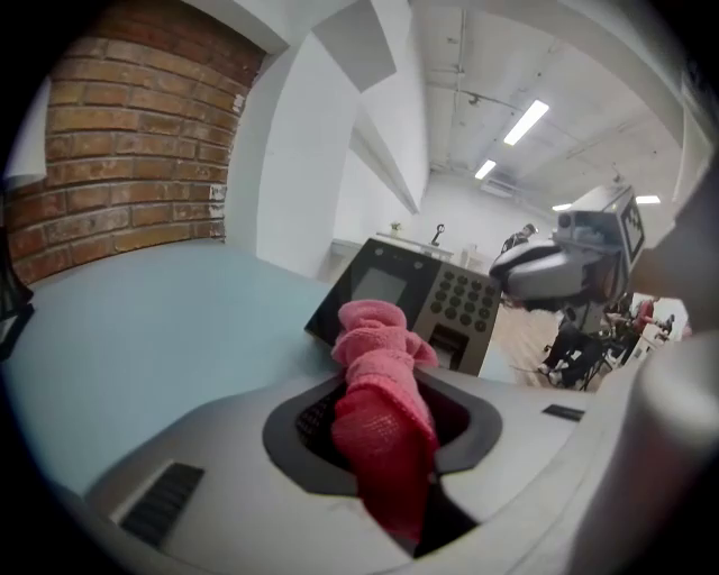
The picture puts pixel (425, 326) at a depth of 13.2 cm.
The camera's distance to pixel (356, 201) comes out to 132.5 cm.
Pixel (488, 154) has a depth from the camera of 267.6 cm.
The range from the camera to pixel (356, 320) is 10.7 cm.
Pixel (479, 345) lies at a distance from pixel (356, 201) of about 142.8 cm.
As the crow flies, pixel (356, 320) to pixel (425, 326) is 6.1 cm.
